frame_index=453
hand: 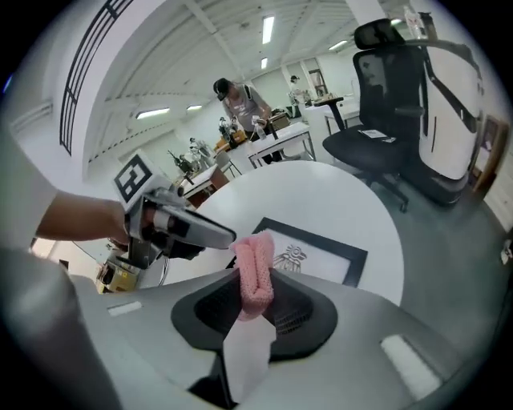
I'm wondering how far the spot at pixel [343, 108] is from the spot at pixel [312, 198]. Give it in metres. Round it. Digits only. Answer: 1.67
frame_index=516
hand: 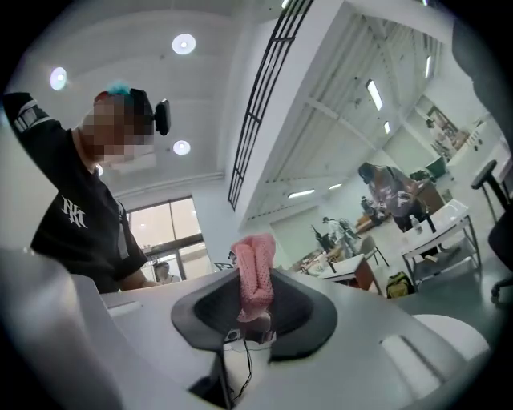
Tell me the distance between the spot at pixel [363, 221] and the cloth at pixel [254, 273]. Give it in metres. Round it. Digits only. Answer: 6.14
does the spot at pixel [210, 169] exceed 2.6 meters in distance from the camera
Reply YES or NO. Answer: YES
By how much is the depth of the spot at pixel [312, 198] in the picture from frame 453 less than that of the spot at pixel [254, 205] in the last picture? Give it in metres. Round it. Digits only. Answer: 2.97
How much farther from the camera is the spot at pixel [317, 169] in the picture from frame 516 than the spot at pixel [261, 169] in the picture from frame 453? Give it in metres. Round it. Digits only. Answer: 3.06
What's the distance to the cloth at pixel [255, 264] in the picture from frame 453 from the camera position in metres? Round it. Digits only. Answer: 0.10
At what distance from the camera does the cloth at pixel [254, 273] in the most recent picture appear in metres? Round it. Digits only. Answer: 0.09
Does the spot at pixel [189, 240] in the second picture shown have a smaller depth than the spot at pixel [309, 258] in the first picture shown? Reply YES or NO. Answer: NO
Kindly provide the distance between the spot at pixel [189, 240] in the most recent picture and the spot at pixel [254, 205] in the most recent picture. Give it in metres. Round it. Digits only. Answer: 2.66
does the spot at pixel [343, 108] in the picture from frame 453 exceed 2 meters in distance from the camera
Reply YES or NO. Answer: NO
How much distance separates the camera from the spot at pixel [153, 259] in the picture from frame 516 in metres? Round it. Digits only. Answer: 3.22
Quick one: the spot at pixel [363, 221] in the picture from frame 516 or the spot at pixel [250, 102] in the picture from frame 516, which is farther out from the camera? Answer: spot at pixel [363, 221] in the picture from frame 516
